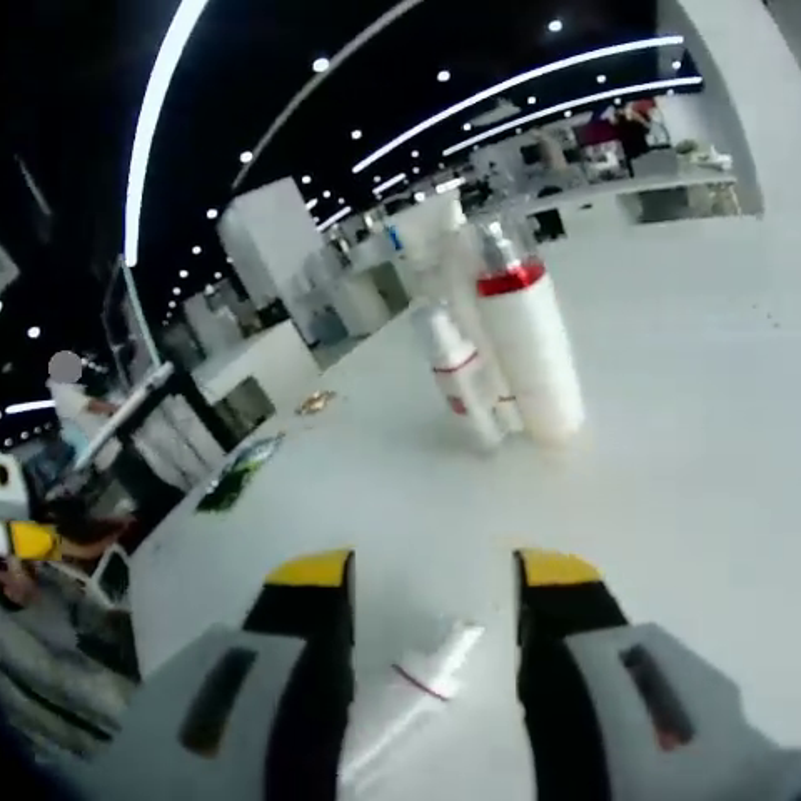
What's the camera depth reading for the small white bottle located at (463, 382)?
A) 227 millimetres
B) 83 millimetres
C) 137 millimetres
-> A
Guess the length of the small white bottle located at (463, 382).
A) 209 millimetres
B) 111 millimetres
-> B
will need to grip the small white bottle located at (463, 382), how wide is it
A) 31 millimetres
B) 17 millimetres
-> A
